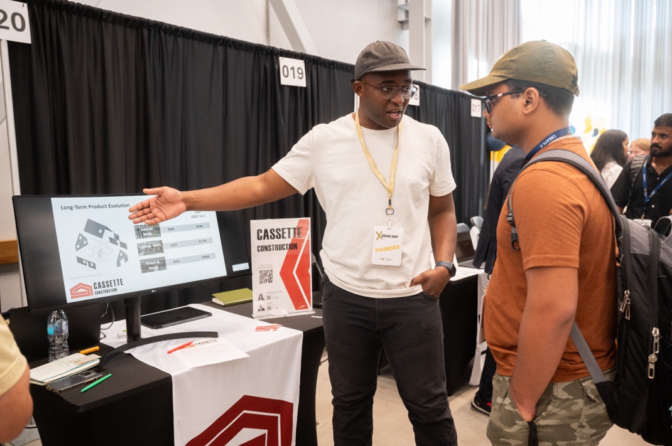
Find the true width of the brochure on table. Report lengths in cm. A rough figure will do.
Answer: I'd put it at 21 centimeters.
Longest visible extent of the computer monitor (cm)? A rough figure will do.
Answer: Approximately 69 centimeters.
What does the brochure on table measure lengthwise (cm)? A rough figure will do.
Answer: I make the brochure on table about 35 centimeters.
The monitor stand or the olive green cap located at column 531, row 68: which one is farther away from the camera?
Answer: It would be the monitor stand.
